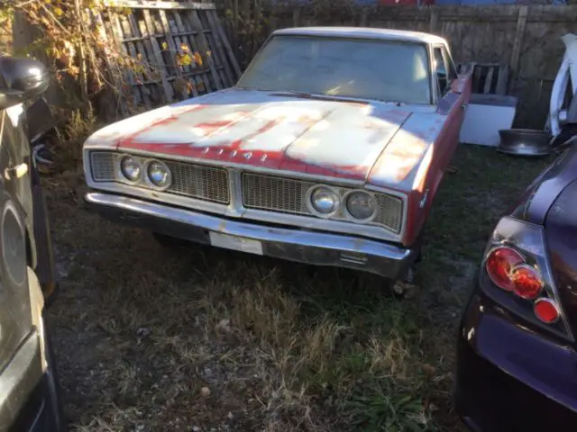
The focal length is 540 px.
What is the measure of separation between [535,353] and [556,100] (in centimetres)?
643

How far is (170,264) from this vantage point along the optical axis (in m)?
3.73

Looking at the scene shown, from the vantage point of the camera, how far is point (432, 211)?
4.86 metres

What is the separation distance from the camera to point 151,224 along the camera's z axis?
313 cm

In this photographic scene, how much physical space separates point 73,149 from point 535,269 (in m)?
4.67

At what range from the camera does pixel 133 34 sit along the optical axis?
6.55 meters

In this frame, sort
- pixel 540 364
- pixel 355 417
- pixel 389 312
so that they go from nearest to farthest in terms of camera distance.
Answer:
pixel 540 364 < pixel 355 417 < pixel 389 312

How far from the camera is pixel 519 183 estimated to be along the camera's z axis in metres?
5.82

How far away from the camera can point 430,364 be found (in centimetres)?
280

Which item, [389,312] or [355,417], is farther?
[389,312]

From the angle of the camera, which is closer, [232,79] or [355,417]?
[355,417]

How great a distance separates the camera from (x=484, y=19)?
7.99 metres

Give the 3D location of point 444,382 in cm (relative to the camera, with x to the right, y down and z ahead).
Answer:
(78, 83, 267)

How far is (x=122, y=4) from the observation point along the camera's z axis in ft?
20.5

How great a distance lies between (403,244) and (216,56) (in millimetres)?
6134

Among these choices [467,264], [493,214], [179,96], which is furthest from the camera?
[179,96]

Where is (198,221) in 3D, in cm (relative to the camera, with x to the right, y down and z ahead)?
(-50, 3, 301)

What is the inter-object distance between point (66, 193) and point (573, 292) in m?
4.35

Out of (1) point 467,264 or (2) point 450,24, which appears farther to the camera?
(2) point 450,24

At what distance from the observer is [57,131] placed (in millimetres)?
5395

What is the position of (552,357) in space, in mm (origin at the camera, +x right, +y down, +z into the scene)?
(812, 437, 1649)

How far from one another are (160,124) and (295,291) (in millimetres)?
1354

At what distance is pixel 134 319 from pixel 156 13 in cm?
519
